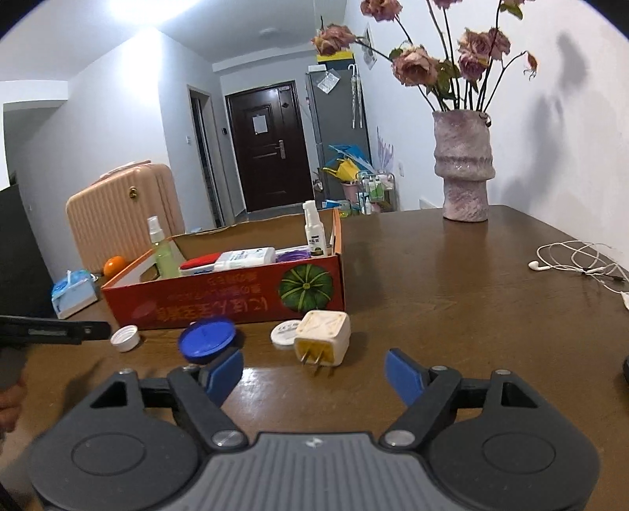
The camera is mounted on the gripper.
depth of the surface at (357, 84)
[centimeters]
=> About 248 cm.
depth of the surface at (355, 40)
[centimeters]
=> About 37 cm.
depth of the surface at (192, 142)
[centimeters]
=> About 297 cm.
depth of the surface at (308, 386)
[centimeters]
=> About 23 cm.
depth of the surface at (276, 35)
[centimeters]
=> About 294 cm.
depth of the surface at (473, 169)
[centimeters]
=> About 49 cm.
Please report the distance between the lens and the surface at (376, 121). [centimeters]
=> Depth: 222 cm.
